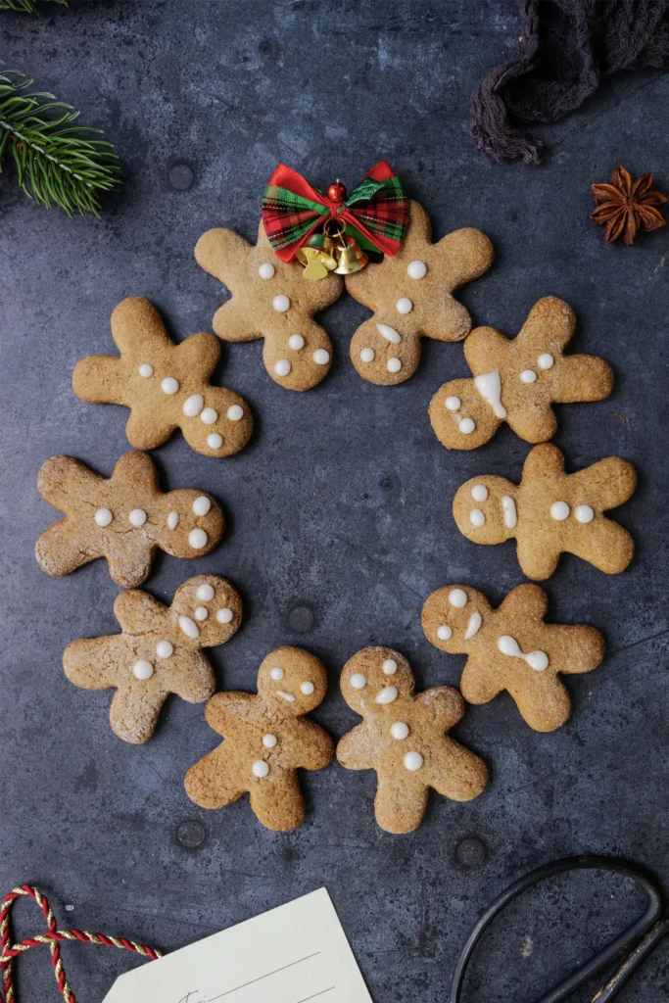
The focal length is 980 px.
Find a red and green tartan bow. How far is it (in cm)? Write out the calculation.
Position in the image: (356, 212)
Opposite edges: (262, 212), (408, 209)
Size in the image = sqrt((408 - 262)^2 + (212 - 209)^2) = 146 px
Physical size ≈ 6.7 cm
Depth = focal length * physical size / size in the image = 980 * 6.7 / 146 = 45.0 cm
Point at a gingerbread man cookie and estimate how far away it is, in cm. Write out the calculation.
Position in the image: (121, 518)
Opposite edges: (45, 501), (223, 527)
Size in the image = sqrt((223 - 45)^2 + (527 - 501)^2) = 180 px
Physical size ≈ 8.5 cm
Depth = focal length * physical size / size in the image = 980 * 8.5 / 180 = 46.3 cm
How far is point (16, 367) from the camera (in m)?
0.481
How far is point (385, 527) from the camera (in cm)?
46.9
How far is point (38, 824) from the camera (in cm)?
47.0
